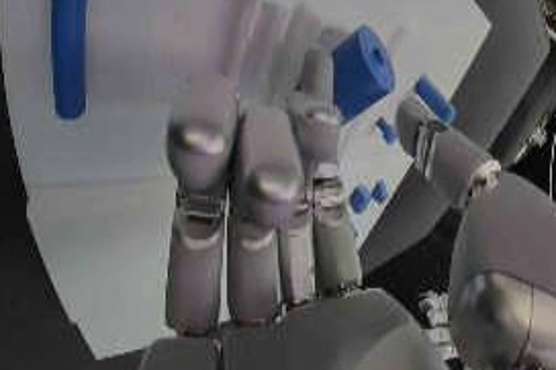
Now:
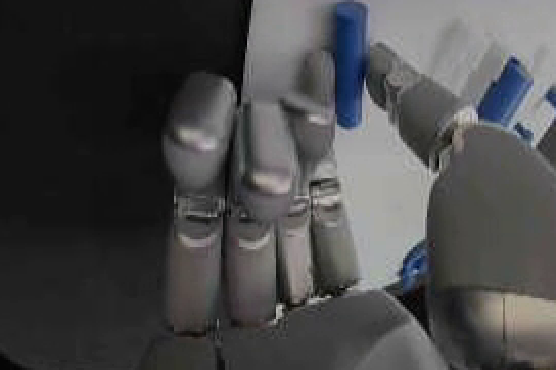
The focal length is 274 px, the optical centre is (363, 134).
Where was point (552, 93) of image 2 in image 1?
[422, 85]
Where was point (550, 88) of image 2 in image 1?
[419, 81]
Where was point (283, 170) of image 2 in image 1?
moved
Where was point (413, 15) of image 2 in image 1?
out of view
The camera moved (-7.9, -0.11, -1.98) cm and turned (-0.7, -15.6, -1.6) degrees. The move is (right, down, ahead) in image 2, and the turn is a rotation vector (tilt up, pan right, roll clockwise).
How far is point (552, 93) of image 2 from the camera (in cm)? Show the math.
Match in image 1: (422, 85)
Lens distortion: too large to triangulate
Estimated depth ≈ 24.2 cm
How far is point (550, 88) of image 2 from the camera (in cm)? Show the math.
Match in image 1: (419, 81)
Lens distortion: too large to triangulate
Estimated depth ≈ 24.5 cm
